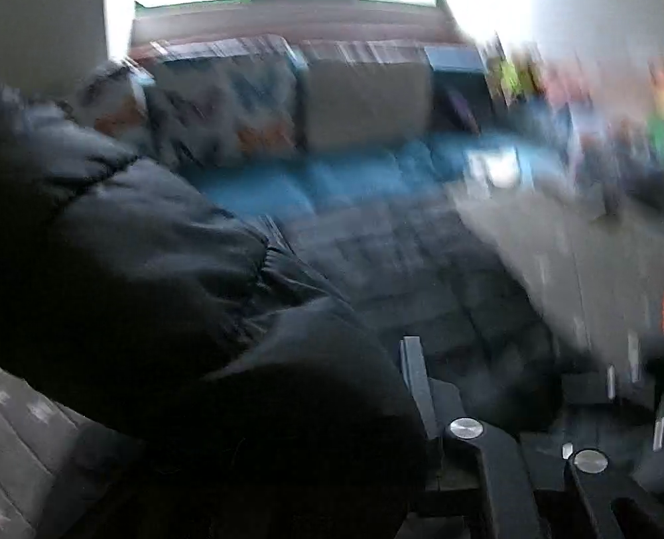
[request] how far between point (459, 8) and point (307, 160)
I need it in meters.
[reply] 1.59 m
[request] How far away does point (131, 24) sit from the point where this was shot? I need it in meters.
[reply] 1.86 m
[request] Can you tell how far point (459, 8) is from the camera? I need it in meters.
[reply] 2.16 m
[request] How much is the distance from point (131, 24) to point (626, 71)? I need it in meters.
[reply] 2.57 m
